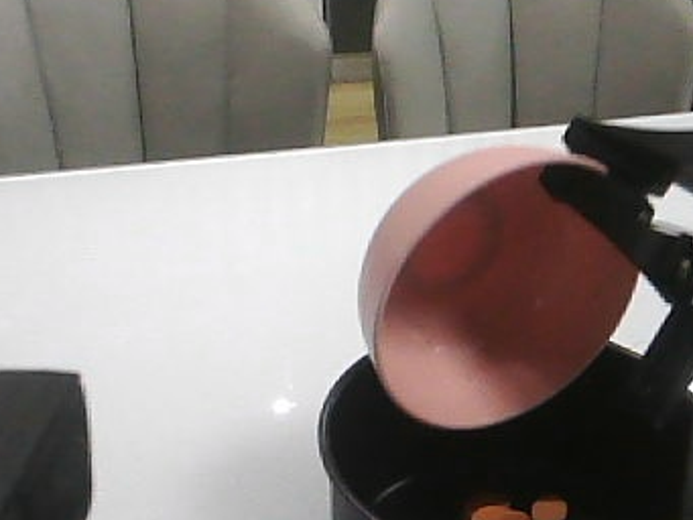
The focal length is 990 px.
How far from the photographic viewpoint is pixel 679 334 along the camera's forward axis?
0.354 m

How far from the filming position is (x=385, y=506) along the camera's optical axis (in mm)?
500

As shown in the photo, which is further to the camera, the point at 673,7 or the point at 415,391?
the point at 673,7

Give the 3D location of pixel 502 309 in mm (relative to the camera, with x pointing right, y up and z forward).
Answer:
(72, -23, 458)

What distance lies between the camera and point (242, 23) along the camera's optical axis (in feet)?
4.311

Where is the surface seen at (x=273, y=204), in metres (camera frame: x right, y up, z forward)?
(-0.061, 0.047, 0.833)

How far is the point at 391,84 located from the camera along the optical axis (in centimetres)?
128.6

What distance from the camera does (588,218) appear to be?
0.385 meters

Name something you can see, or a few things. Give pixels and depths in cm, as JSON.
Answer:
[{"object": "ham", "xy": [511, 518], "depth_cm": 47.6}]

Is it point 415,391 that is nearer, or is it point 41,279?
point 415,391

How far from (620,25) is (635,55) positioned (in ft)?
0.157

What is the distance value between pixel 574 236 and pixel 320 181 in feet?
1.503

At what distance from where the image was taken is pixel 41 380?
4.01 inches

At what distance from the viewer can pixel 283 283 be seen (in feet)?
2.354

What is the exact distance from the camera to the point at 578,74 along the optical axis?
1.428m

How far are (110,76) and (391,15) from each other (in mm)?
383

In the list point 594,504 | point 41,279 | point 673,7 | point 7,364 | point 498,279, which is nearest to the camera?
point 498,279

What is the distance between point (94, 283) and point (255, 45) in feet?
2.181
